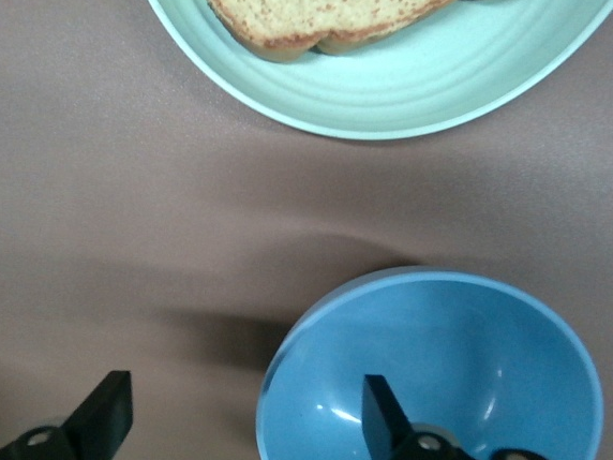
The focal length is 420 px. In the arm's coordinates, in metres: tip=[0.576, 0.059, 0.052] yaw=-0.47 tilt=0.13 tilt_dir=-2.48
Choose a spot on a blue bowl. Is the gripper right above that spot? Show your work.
Blue bowl: at (480, 362)
Spot straight below the gripper: (260, 336)
Gap right in the image ≈ 0.110 m
Gap up in the image ≈ -0.008 m
Image right, in the arm's axes = (cos(yaw), sin(yaw)) = (cos(-0.47), sin(-0.47)) = (0.892, -0.453)
Image up, in the arm's axes = (-sin(yaw), cos(yaw)) = (0.453, 0.892)
Move = gap right × image right + gap up × image up = 0.110 × (0.892, -0.453) + (-0.008) × (0.453, 0.892) = (0.094, -0.057) m
New position = tip + move = (0.576, 0.059) + (0.094, -0.057) = (0.670, 0.002) m
Length of the move = √(0.094² + (-0.057)²) = 0.110 m
Lined up (within 0.02 m)? 0.110 ≥ 0.02, so no
